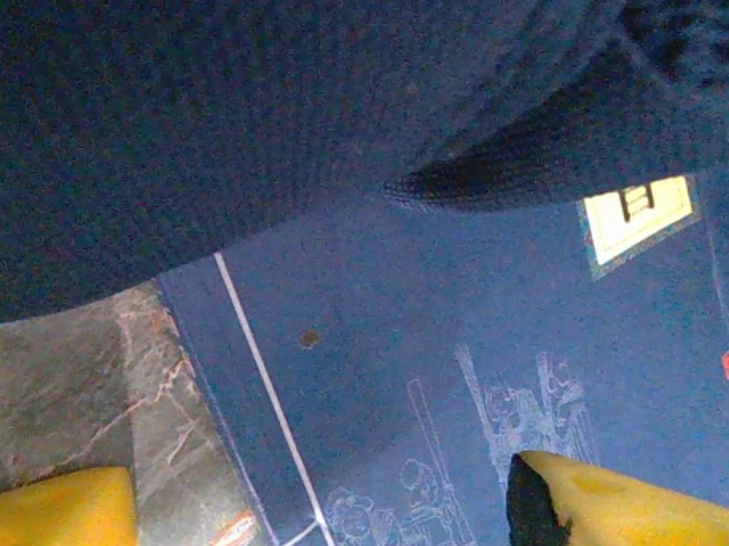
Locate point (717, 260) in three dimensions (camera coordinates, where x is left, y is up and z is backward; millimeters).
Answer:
(-91, 3, -168)

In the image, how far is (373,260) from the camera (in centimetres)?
11.0

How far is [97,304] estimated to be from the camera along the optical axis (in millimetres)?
86

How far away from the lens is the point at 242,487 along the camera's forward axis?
103 millimetres

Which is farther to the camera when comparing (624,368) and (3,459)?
(624,368)

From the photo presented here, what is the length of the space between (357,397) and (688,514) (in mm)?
55

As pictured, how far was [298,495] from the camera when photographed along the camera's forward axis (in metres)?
0.109

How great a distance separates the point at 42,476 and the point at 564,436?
0.355ft

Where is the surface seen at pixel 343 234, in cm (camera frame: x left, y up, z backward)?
(0.4, 0.6, -10.5)

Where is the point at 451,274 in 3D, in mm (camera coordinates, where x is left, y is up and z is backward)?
(-16, 0, -120)

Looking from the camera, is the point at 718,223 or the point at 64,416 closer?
the point at 64,416

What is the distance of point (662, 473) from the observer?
0.169 metres

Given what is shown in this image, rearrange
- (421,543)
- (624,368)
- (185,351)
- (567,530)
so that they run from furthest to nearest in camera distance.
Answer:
(624,368), (421,543), (185,351), (567,530)

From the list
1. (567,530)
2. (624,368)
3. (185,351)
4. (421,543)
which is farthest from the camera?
(624,368)

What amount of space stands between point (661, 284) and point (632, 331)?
14 millimetres

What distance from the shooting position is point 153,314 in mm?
91

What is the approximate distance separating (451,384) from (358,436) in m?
0.022

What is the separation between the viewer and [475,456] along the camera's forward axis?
134mm

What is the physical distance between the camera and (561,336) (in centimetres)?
13.9

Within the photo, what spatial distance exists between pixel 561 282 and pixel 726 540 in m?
0.071

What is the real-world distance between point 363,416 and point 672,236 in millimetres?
91

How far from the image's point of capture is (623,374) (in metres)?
0.153

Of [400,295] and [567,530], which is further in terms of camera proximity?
[400,295]
